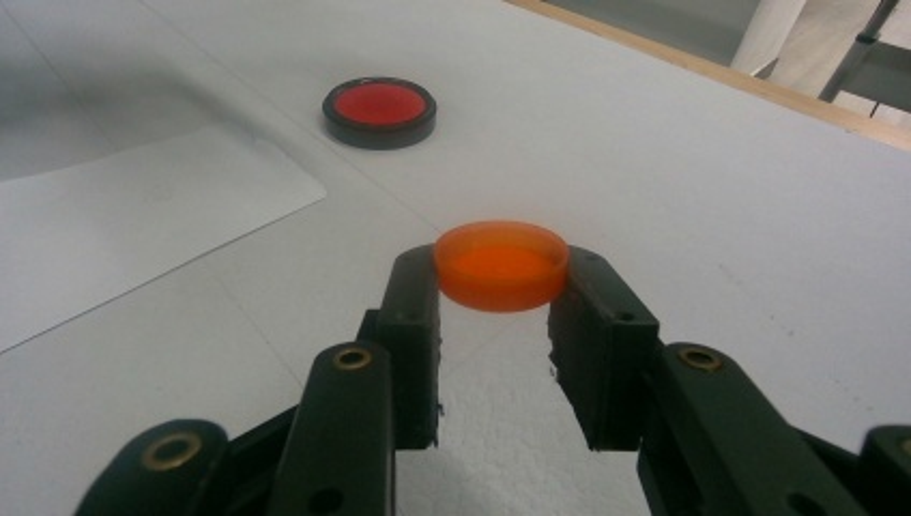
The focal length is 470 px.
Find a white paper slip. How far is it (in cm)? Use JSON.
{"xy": [112, 220], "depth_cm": 21.3}
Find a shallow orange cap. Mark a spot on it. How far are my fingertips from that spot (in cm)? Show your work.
Where the fingertips would meet: pixel (491, 284), depth ≈ 11.2 cm
Shallow orange cap: pixel (501, 259), depth ≈ 11.0 cm
Ahead = object depth − fingertip depth = 11.0 − 11.2 = -0.2 cm
Right of the fingertips ≈ 0.2 cm
Down from the fingertips ≈ -0.6 cm
Distance = √(ahead² + right² + down²) = √((-0.2)² + 0.2² + (-0.6)²) = 0.7 cm
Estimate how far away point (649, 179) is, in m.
0.266
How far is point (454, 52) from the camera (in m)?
0.377
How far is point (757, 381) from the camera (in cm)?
17.5
